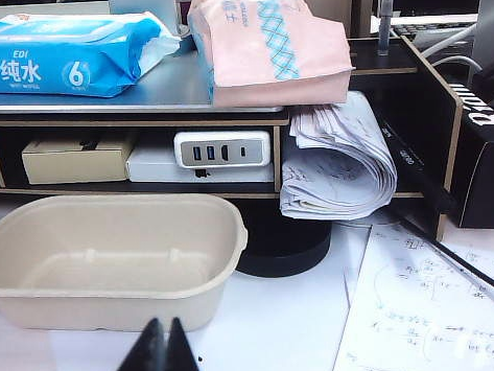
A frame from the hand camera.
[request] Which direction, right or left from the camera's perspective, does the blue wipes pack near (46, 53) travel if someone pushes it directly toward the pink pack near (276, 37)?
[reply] right
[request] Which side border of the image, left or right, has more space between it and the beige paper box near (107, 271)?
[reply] right
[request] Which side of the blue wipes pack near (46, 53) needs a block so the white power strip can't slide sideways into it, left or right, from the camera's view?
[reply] right
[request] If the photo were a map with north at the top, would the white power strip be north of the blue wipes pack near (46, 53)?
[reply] no
